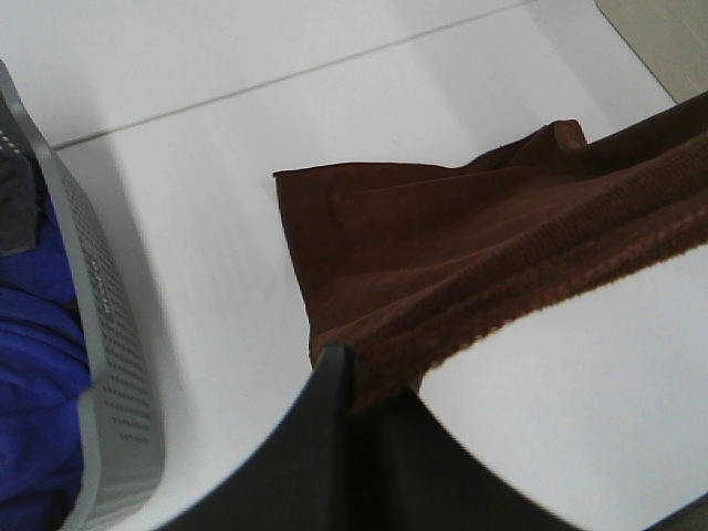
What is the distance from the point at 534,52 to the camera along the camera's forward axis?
0.666m

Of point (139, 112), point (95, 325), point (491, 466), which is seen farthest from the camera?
point (139, 112)

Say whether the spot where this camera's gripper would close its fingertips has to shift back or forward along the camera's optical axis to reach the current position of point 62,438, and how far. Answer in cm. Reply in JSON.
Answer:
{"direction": "forward", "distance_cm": 28.2}

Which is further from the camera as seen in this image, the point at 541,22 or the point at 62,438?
the point at 541,22

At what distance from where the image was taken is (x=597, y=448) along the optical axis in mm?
493

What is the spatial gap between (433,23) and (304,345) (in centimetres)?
41.9

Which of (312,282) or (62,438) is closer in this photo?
(62,438)

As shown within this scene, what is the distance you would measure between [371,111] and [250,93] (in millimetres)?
137

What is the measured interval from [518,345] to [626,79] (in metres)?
0.368

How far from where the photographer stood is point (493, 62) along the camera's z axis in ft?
2.146

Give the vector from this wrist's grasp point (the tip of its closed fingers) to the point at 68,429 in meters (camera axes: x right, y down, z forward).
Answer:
(-0.208, 0.106, 0.284)

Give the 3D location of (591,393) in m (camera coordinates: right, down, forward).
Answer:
(0.222, 0.141, 0.511)

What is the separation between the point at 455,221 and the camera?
21.98 inches

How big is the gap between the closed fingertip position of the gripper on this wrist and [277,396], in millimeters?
395

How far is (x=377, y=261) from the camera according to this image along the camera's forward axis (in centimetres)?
53.5

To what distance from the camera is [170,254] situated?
541mm

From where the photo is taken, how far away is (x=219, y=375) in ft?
1.638

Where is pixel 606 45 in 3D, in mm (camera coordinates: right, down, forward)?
(314, -241, 679)

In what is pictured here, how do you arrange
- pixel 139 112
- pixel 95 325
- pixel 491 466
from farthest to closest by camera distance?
pixel 139 112 > pixel 491 466 > pixel 95 325

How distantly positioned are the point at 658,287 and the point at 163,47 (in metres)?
0.595

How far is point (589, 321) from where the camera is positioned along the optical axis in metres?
0.537

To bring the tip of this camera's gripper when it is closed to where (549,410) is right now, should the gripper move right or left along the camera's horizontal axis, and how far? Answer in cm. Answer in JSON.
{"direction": "right", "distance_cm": 18.1}

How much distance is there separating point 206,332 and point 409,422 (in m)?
0.456

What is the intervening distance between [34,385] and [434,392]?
32.8 cm

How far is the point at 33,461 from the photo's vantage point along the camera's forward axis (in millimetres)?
394

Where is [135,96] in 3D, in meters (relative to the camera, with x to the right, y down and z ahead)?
(-0.239, -0.160, 0.607)
